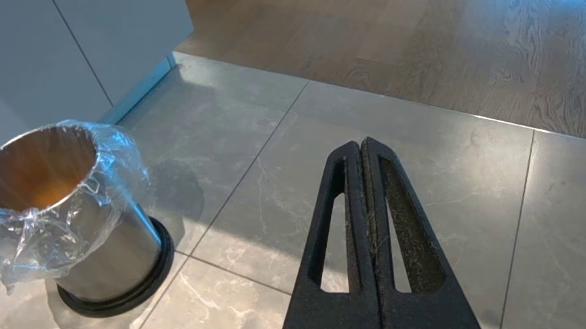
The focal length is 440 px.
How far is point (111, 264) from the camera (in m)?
0.745
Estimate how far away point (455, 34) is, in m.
1.310
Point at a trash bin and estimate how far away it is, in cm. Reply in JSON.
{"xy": [69, 232], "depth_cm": 61.9}
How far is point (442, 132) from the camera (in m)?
1.051
